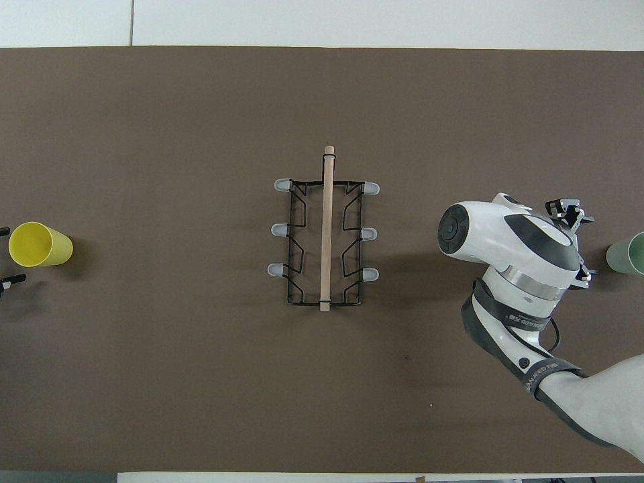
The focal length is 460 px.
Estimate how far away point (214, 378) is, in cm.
83.3
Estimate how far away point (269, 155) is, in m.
0.879
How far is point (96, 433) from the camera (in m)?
0.811
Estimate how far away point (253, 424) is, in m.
0.818
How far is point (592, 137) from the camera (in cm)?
88.0
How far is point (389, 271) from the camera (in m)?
0.849
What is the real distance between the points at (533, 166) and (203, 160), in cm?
63.0
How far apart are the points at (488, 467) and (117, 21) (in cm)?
109.5
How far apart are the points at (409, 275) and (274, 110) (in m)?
0.407
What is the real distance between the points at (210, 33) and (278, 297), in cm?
53.5
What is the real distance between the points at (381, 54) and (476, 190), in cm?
32.2
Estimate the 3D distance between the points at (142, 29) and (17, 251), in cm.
48.1
